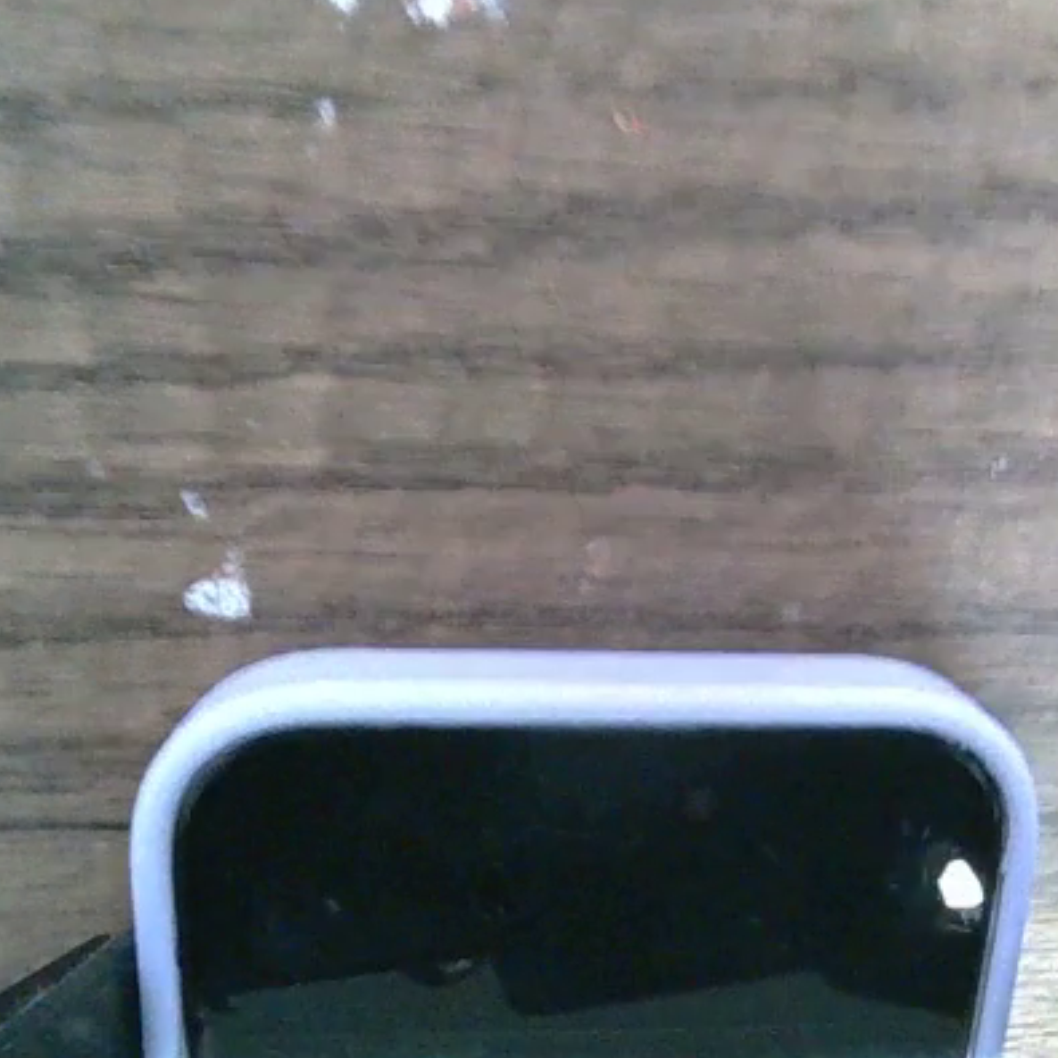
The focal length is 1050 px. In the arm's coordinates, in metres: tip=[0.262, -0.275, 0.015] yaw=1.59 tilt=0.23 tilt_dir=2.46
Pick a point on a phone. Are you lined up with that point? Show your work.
Phone: at (531, 946)
Where the gripper would land: (628, 991)
Offset right in the picture ~ -0.009 m
Offset up in the picture ~ 0.009 m
Picture right, in the arm's axes = (cos(yaw), sin(yaw)) = (cos(1.59), sin(1.59)) = (-0.019, 1.000)
Picture up, in the arm's axes = (-sin(yaw), cos(yaw)) = (-1.000, -0.019)
Move = offset right * picture right + offset up * picture up = -0.009 * (-0.019, 1.000) + 0.009 * (-1.000, -0.019) = (-0.009, -0.009) m
Target = tip + move = (0.262, -0.275) + (-0.009, -0.009) = (0.253, -0.284) m
Length of the move = sqrt((-0.009)**2 + (-0.009)**2) = 0.013 m
Lined up (within 0.02 m)? 0.013 < 0.02, so yes
